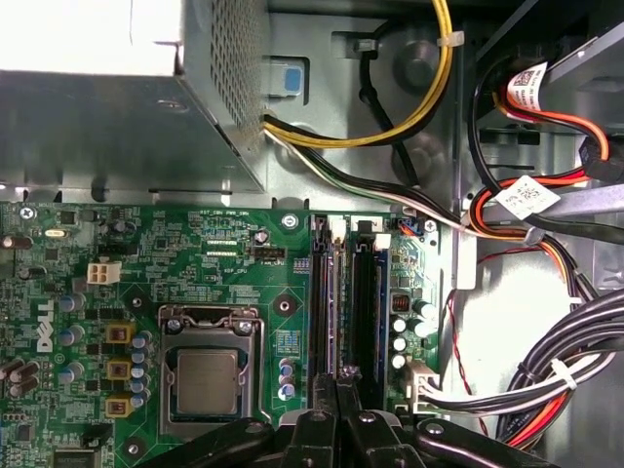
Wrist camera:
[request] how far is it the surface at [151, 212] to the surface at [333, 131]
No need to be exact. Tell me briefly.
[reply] It's about 105 millimetres.
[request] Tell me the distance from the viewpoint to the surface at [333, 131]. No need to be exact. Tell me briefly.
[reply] I'd say 210 millimetres.
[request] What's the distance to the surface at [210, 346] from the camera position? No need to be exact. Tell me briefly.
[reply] 193 millimetres.
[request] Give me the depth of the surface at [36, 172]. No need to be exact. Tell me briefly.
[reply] 153 millimetres.
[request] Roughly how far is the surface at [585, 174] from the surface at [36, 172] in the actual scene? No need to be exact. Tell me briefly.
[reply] The distance is about 205 millimetres.
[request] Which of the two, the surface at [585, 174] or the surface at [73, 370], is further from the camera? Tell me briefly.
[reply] I think the surface at [73, 370].
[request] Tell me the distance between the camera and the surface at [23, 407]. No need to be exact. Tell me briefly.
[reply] About 194 millimetres.
